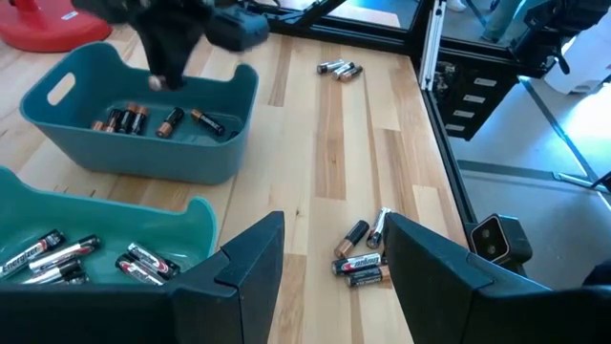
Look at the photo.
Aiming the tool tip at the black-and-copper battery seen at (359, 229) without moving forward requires 4.3 cm to the right and 11.0 cm down.
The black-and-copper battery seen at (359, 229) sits 32.7 cm from the camera.
